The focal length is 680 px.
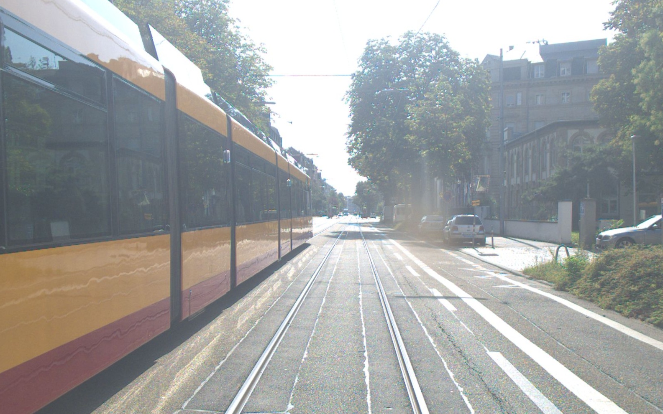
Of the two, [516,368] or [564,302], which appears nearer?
[516,368]

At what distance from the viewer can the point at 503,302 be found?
38.1 feet

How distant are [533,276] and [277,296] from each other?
8.17 m

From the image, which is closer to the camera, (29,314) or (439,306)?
(29,314)

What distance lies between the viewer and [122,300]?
547 cm

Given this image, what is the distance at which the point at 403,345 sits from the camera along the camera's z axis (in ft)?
25.9

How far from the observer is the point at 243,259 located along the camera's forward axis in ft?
38.0

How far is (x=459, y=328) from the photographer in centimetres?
888

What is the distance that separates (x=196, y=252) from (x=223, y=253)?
5.10ft

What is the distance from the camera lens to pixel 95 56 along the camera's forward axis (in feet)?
16.9

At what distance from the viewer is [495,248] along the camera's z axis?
28.4 metres

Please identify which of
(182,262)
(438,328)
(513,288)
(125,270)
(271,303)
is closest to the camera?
(125,270)

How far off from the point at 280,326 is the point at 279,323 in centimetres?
19

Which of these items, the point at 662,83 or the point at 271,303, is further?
the point at 662,83

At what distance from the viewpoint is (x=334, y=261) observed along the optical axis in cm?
2002

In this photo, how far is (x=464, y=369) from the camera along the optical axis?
6470mm

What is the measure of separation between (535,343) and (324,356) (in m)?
2.69

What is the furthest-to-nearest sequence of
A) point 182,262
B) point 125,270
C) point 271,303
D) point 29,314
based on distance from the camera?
1. point 271,303
2. point 182,262
3. point 125,270
4. point 29,314

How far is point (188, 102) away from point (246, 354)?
9.80 ft

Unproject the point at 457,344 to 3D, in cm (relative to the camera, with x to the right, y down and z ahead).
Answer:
(147, 153, 784)

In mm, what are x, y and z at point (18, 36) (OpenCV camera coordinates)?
(-1964, -1021, 4284)

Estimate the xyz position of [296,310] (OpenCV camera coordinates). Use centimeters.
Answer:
(-52, 146, 994)

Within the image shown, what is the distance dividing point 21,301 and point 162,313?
9.21 ft
